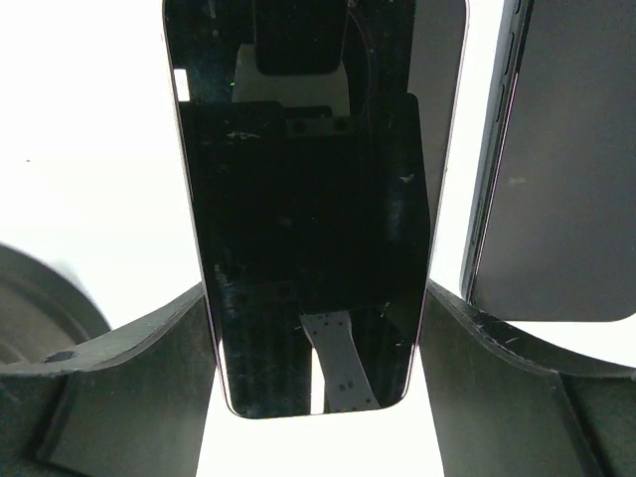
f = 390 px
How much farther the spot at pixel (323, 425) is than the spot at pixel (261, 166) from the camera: 11 centimetres.
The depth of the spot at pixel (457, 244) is 15 centimetres.
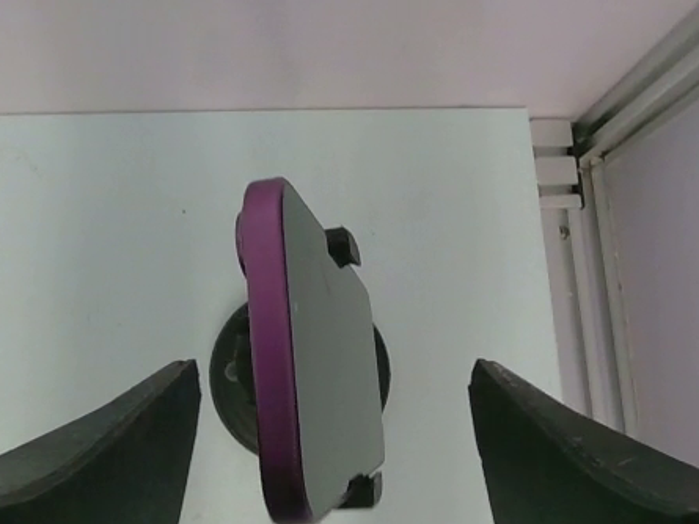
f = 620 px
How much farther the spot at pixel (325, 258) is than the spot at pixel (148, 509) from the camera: 6 centimetres.
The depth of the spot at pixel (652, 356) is 42 centimetres.
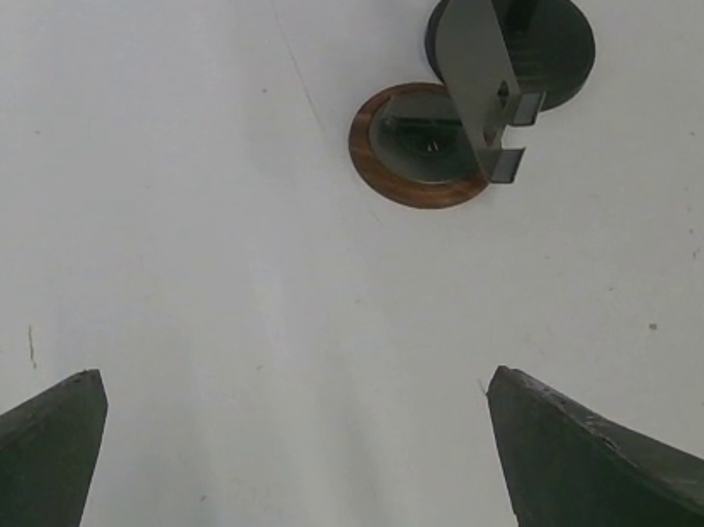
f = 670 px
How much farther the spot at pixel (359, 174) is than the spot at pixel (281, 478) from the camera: 9 centimetres.
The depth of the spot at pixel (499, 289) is 38 centimetres.
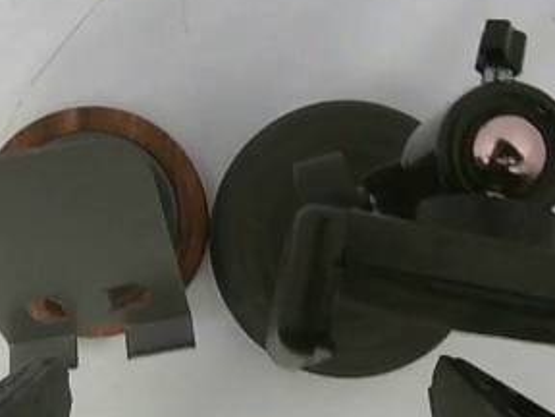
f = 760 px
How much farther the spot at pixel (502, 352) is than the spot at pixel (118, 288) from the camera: 6 centimetres.
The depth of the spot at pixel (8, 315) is 25 centimetres.
